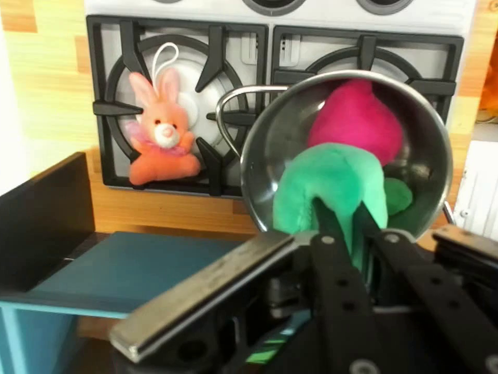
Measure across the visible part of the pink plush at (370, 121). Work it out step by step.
Real span ≈ 5.6 cm
Endpoints: (321, 109), (402, 130)
Span in pixels = sqrt((402 - 321)^2 + (130 - 109)^2) = 84 px
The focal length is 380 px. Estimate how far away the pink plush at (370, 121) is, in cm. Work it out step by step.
Depth = focal length * real span / span in pixels = 380 * 5.6 / 84 = 25.3 cm
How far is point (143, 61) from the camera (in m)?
0.298
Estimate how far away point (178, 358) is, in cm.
8.3
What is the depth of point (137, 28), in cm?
29.2
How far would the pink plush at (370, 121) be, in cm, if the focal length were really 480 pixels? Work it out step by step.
Depth = focal length * real span / span in pixels = 480 * 5.6 / 84 = 32.0 cm
